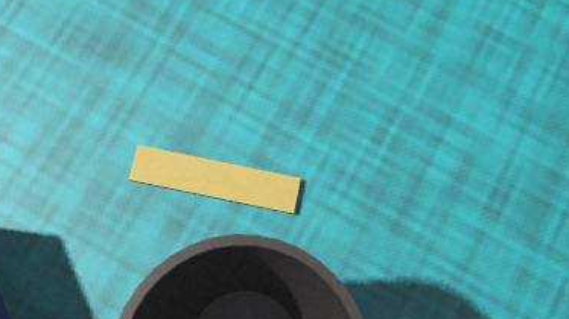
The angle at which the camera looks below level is 78°.
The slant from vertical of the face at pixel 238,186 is 90°.
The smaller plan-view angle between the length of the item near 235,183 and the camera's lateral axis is 11°.
